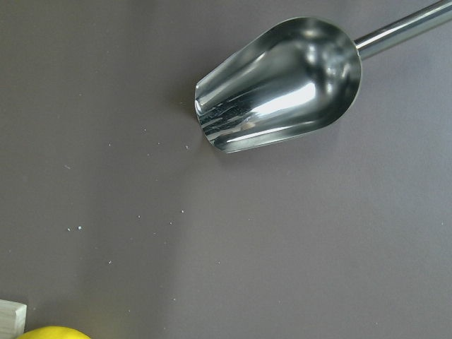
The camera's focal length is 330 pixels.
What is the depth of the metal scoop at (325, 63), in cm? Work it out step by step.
True size ≈ 8.5 cm
Edge pixels: (311, 18), (342, 115)
Size in the image = sqrt((342 - 311)^2 + (115 - 18)^2) = 102 px
Depth = focal length * true size / size in the image = 330 * 8.5 / 102 = 27.5 cm
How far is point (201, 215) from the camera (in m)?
0.32
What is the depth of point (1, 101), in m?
0.32
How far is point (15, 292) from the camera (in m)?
0.33
